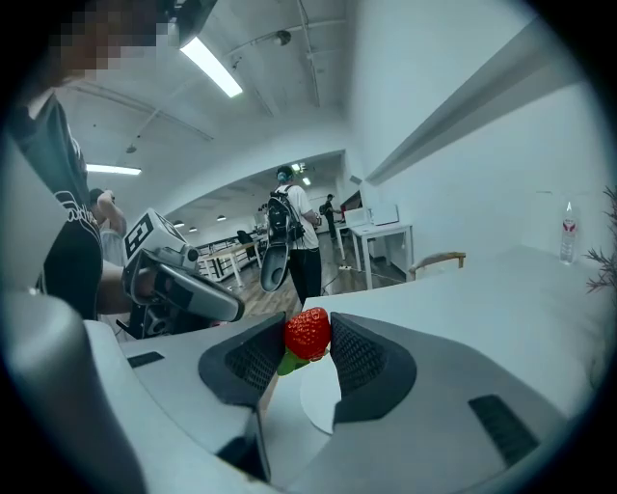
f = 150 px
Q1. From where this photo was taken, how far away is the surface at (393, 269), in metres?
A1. 1.949 metres

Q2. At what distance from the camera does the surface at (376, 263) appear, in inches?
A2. 90.6 inches

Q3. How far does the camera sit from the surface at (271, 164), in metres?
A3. 2.486 metres

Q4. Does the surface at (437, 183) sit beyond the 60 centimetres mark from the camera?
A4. Yep

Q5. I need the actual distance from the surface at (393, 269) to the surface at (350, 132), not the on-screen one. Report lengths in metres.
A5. 2.381 metres

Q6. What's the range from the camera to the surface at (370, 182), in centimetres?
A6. 215.5 centimetres

